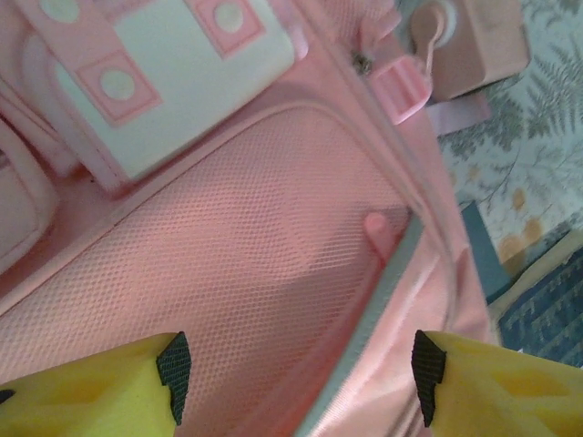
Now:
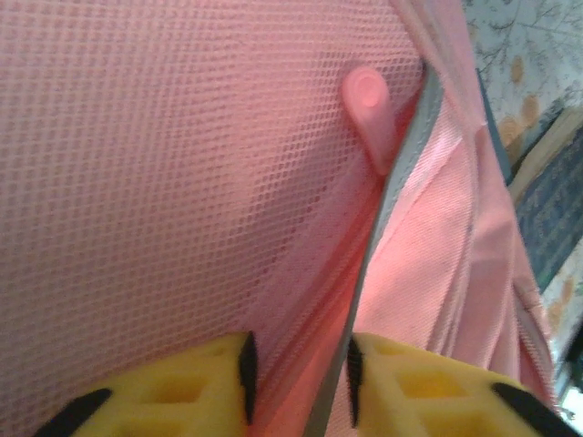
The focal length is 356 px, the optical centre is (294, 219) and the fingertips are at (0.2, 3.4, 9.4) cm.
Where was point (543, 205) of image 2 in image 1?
[541, 312]
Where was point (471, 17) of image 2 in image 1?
[474, 162]
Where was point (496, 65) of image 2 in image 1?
[497, 195]
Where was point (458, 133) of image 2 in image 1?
[436, 253]
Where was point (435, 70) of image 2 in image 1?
[417, 214]
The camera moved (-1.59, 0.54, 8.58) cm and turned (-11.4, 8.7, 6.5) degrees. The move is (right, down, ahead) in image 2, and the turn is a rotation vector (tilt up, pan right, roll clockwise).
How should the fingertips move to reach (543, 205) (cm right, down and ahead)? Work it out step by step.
Same point in image 1: (541, 312)
Lens distortion: small
Without the rotation = (541, 312) rotated by (11.4, -8.7, -6.5) degrees = (468, 212)
Parallax in x = 468 - 543 = -75 px
Pixels from centre = 468 - 294 = 174 px
Depth = (focal length * move right - pixels from centre * move ahead) / parallax = (356 * (-1.59) - 174 * 8.58) / (-75) = (-566.04 - 1492.92) / (-75) = -2058.96 / (-75) = 27.5 cm
Right of the camera: about 19.5 cm
Down from the camera: about -1.1 cm
Offset = (right, down, depth) - fingertips = (19.5, -1.1, 27.5) - (0.2, 3.4, 9.4) = (19.3, -4.5, 18.1) cm
Between the fingers? no
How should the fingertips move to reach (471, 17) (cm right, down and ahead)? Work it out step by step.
Same point in image 1: (474, 162)
Lens distortion: small
Without the rotation = (474, 162) rotated by (11.4, -8.7, -6.5) degrees = (407, 75)
Parallax in x = 407 - 471 = -64 px
Pixels from centre = 407 - 294 = 113 px
Depth = (focal length * move right - pixels from centre * move ahead) / parallax = (356 * (-1.59) - 113 * 8.58) / (-64) = (-566.04 - 969.54) / (-64) = -1535.58 / (-64) = 24.0 cm
Right of the camera: about 12.0 cm
Down from the camera: about -13.7 cm
Offset = (right, down, depth) - fingertips = (12.0, -13.7, 24.0) - (0.2, 3.4, 9.4) = (11.8, -17.1, 14.6) cm
Between the fingers? no
